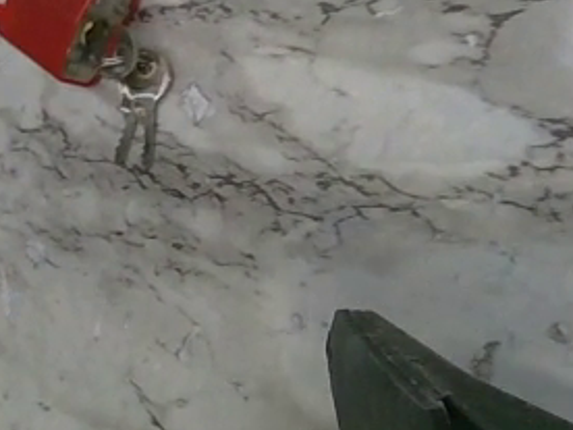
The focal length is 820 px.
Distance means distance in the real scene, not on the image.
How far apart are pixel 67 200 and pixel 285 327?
78 mm

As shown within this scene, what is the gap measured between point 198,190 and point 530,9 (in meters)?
0.09

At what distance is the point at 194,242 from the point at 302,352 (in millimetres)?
42

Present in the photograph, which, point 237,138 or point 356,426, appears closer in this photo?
point 356,426

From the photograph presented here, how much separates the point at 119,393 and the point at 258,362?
45 millimetres

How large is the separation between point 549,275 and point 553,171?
0.075 ft

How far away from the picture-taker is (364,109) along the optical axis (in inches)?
8.13

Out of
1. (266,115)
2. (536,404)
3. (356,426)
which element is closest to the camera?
(356,426)

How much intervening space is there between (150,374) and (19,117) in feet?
0.29

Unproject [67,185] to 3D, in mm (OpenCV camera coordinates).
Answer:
(-65, -9, 239)

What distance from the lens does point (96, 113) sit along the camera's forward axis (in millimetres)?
236

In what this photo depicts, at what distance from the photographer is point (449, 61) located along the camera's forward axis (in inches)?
7.85

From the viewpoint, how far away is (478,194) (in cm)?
19.6

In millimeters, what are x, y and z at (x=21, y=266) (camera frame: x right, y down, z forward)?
(-81, 16, 244)

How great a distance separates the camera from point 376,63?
206 mm

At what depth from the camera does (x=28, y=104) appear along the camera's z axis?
0.805 feet

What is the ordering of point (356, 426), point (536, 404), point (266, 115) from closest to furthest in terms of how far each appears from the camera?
point (356, 426), point (536, 404), point (266, 115)

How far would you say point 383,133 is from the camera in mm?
205

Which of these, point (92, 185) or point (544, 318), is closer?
point (544, 318)

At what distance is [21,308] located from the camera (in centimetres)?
24.3

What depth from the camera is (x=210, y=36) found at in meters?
0.22

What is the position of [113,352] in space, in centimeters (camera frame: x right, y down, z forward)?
(-5.0, 3.9, 23.0)

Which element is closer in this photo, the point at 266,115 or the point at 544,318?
the point at 544,318
